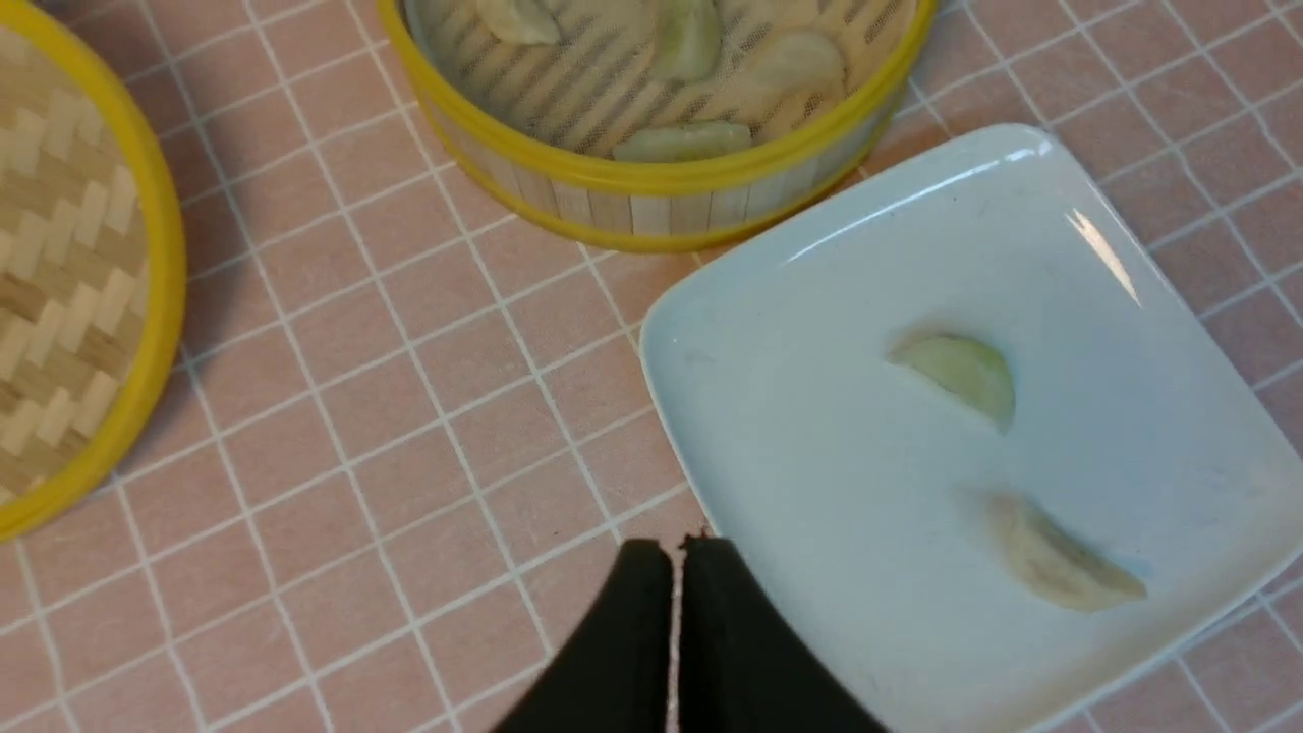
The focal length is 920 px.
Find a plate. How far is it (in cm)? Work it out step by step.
Position in the image: (814, 458)
Edges: (799, 216), (1145, 673)
Size in pixels = √((1145 - 799)² + (673 - 216)²) = 573 px
Actual size ≈ 24.3 cm
Depth = focal length · actual size / size in pixels = 920 · 24.3 / 573 = 39.0 cm
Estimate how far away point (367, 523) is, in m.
0.41
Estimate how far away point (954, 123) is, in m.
0.46
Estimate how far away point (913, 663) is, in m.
0.39
